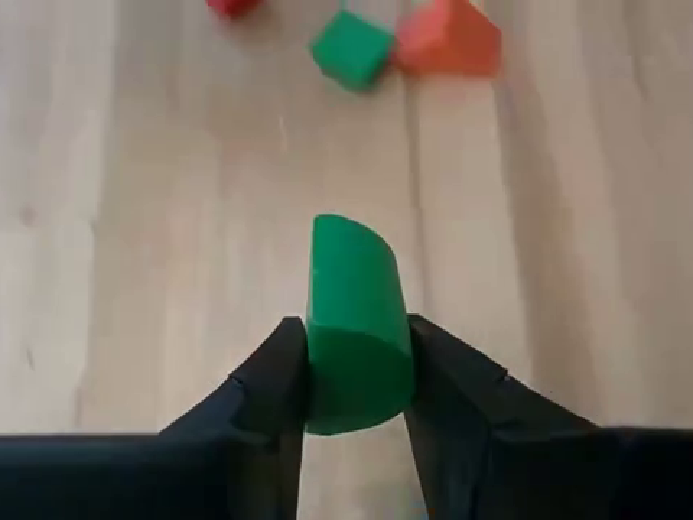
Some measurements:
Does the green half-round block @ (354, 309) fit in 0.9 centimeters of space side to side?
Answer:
no
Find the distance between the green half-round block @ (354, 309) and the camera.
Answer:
roughly 8.8 centimeters
